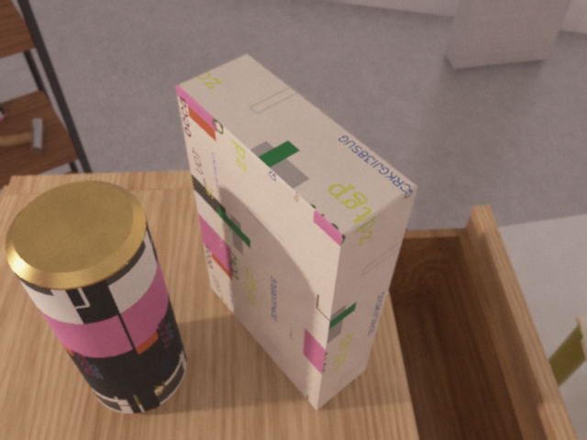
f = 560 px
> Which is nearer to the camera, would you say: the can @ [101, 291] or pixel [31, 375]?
The can @ [101, 291]
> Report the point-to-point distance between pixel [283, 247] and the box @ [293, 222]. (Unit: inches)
0.9 inches
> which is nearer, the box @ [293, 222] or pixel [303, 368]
The box @ [293, 222]
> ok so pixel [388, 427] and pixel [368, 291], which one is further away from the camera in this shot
Pixel [388, 427]
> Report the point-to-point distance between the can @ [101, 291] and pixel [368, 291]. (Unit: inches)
4.2 inches
